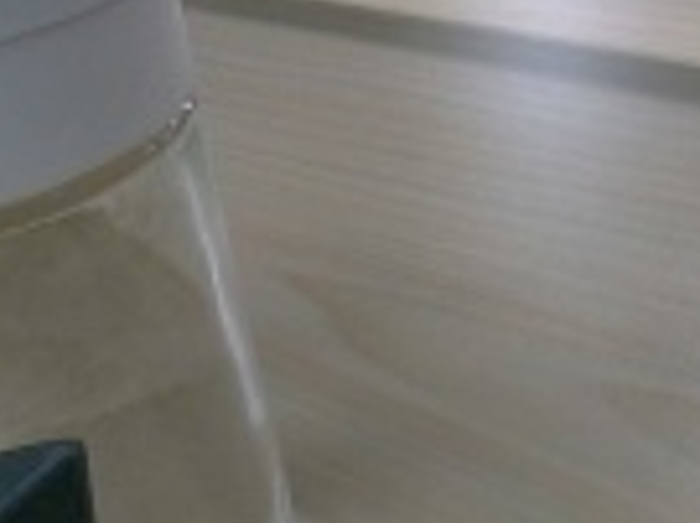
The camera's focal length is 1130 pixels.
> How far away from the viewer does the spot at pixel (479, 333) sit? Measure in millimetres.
I'd estimate 313 mm.
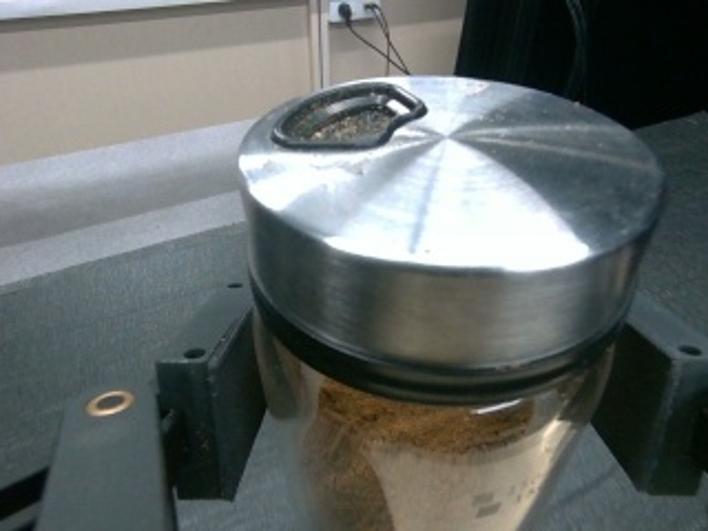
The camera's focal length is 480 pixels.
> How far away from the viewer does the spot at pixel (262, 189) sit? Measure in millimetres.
I'd estimate 61 mm.
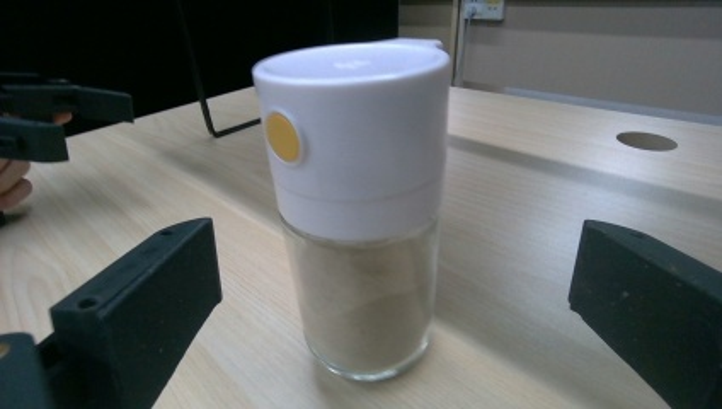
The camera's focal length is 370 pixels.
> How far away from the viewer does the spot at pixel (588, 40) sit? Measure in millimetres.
I'd estimate 1358 mm.
